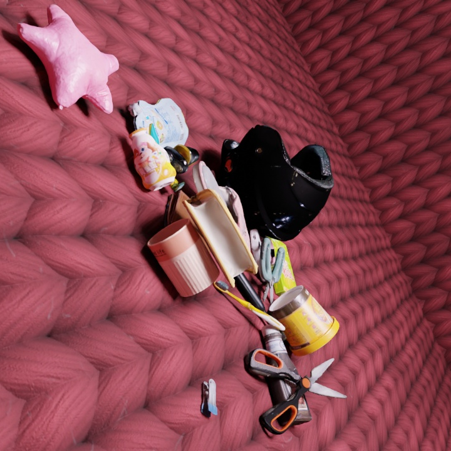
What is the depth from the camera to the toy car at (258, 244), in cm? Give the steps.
Opposite edges: (254, 229), (257, 263)
True span parallel to the image plane ≈ 8.2 cm
Span in the image = √((257 − 254)² + (263 − 229)²) = 34 px
Focal length ≈ 570 px
Depth = focal length × true span ÷ span in the image = 570 × 8.2 ÷ 34 = 137.5 cm
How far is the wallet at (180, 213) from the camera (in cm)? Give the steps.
Opposite edges: (169, 195), (203, 239)
True span parallel to the image plane ≈ 10.4 cm
Span in the image = √((203 − 169)² + (239 − 195)²) = 56 px
Depth = focal length × true span ÷ span in the image = 570 × 10.4 ÷ 56 = 105.9 cm
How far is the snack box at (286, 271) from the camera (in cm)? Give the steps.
Opposite edges: (275, 239), (280, 295)
True span parallel to the image plane ≈ 13.6 cm
Span in the image = √((280 − 275)² + (295 − 239)²) = 56 px
Depth = focal length × true span ÷ span in the image = 570 × 13.6 ÷ 56 = 138.4 cm
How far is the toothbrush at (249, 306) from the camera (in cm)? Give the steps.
Opposite edges: (215, 282), (284, 329)
True span parallel to the image plane ≈ 16.5 cm
Span in the image = √((284 − 215)² + (329 − 282)²) = 83 px
Depth = focal length × true span ÷ span in the image = 570 × 16.5 ÷ 83 = 113.3 cm
